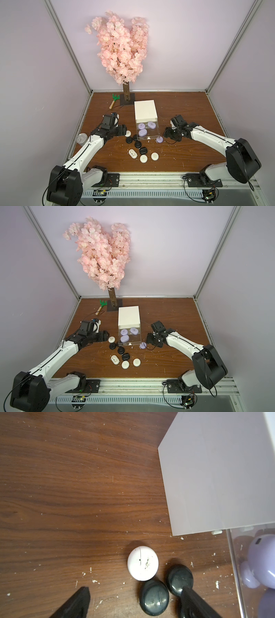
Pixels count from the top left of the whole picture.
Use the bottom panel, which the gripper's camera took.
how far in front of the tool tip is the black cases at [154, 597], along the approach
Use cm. ~4.2 centimeters
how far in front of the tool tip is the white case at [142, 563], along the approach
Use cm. ~6.6 centimeters
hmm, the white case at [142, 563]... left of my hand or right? right
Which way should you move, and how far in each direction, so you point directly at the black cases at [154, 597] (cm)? right 3.0 centimeters / down 8.1 centimeters
